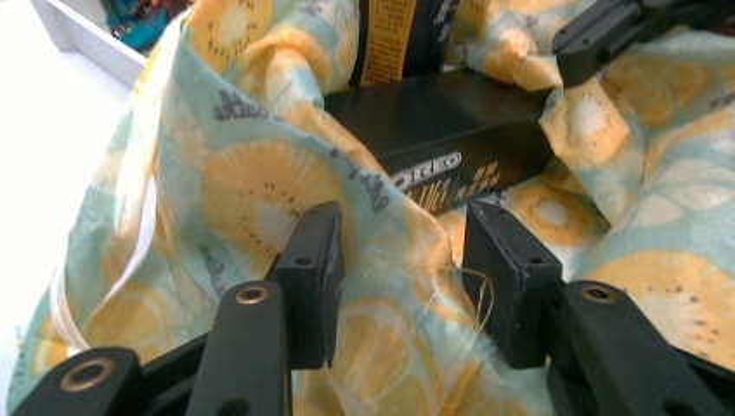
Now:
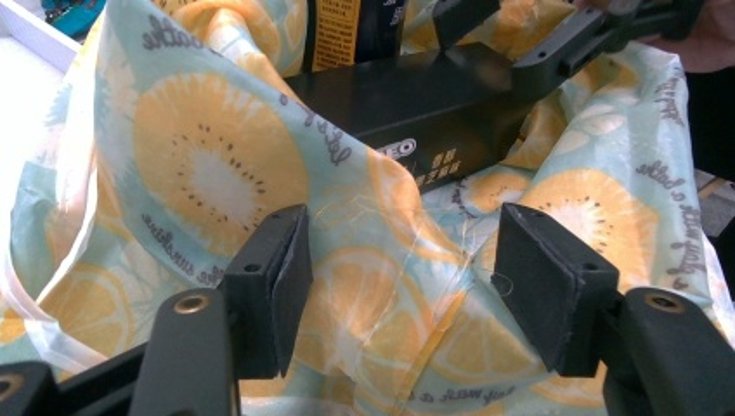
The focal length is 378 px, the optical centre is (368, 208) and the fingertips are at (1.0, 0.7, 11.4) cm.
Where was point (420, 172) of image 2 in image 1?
[461, 184]
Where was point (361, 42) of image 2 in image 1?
[409, 57]
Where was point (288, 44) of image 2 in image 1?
[339, 70]
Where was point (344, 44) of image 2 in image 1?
[393, 59]
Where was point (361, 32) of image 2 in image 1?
[410, 47]
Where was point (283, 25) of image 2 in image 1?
[335, 56]
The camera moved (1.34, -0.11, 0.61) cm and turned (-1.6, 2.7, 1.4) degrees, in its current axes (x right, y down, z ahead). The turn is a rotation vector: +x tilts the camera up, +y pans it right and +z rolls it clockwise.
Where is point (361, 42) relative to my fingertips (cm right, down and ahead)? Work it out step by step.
Match in image 1: (409, 57)
Lens distortion: small
Without the rotation = (409, 57) rotated by (1.6, -2.7, -1.4) degrees = (388, 44)
Disparity in x = 388 − 361 = 27 px
Pixels from centre = 388 − 368 = 20 px
Depth = (focal length × move right − pixels from centre × move ahead) ÷ disparity = (378 × 1.34 − 20 × 0.61) ÷ 27 = (506.52 − 12.2) ÷ 27 = 494.32 ÷ 27 = 18.3 cm
Right of the camera = (x − centre x) × depth ÷ focal length = (361 − 368) × 18.3 ÷ 378 = -0.3 cm
Down from the camera = (y − centre y) × depth ÷ focal length = (42 − 208) × 18.3 ÷ 378 = -8.0 cm
From the fingertips = (right, down, depth) − fingertips = (-0.3, -8.0, 18.3) − (1.0, 0.7, 11.4) = (-1.3, -8.7, 6.9) cm
Would the fingertips close on that exact spot? no
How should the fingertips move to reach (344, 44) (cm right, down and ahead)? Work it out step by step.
Match in image 1: (393, 59)
Lens distortion: small
Without the rotation = (393, 59) rotated by (1.6, -2.7, -1.4) degrees = (372, 47)
Disparity in x = 372 − 344 = 28 px
Pixels from centre = 372 − 368 = 4 px
Depth = (focal length × move right − pixels from centre × move ahead) ÷ disparity = (378 × 1.34 − 4 × 0.61) ÷ 28 = (506.52 − 2.44) ÷ 28 = 504.08 ÷ 28 = 18.0 cm
Right of the camera = (x − centre x) × depth ÷ focal length = (344 − 368) × 18.0 ÷ 378 = -1.1 cm
Down from the camera = (y − centre y) × depth ÷ focal length = (44 − 208) × 18.0 ÷ 378 = -7.8 cm
From the fingertips = (right, down, depth) − fingertips = (-1.1, -7.8, 18.0) − (1.0, 0.7, 11.4) = (-2.1, -8.5, 6.6) cm
Would the fingertips close on that exact spot? no
